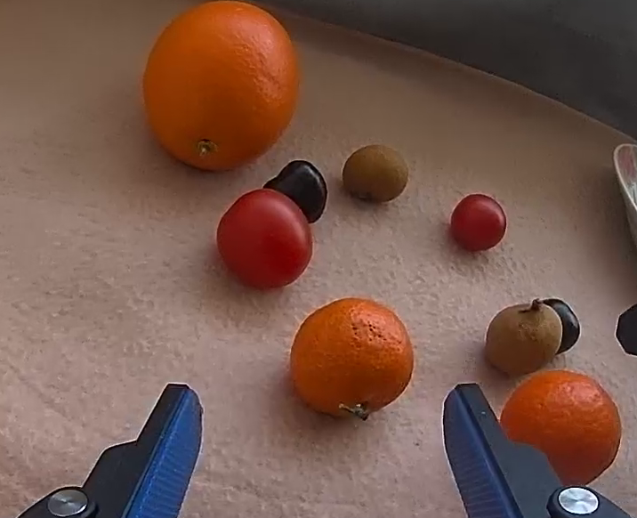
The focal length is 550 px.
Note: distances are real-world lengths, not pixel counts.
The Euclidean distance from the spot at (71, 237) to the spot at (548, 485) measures 16 centimetres.
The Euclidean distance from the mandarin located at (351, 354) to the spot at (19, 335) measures 10 centimetres.
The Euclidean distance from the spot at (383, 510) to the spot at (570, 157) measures 29 centimetres.
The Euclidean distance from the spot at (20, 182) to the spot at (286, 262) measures 10 centimetres.
